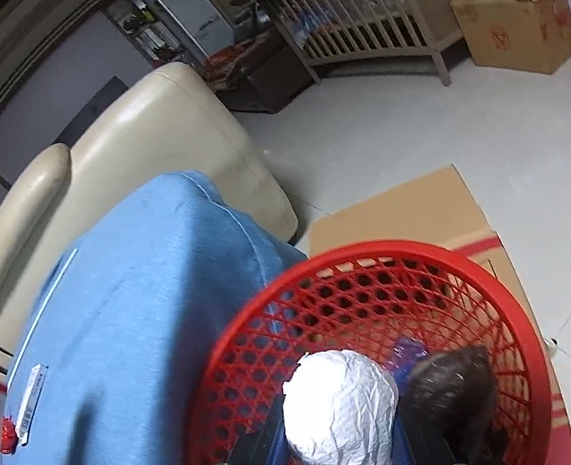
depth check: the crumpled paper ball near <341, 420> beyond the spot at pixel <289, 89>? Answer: No
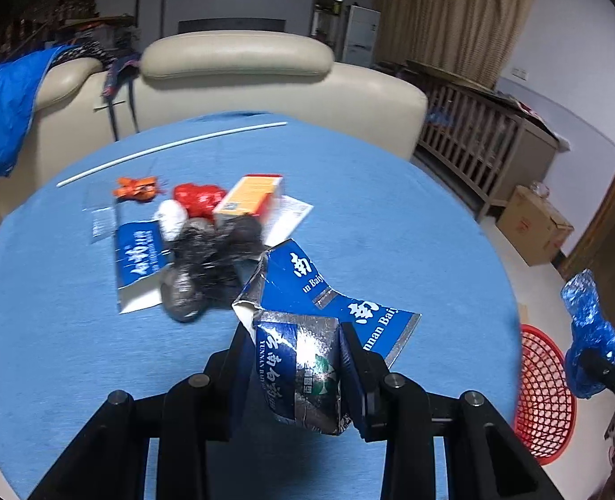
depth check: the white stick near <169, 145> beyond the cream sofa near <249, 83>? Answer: No
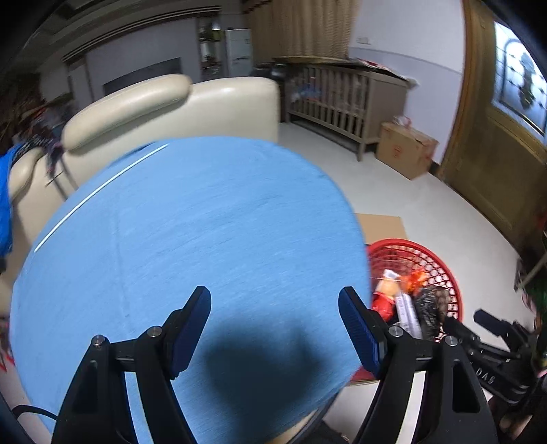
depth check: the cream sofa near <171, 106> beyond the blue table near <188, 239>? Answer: Yes
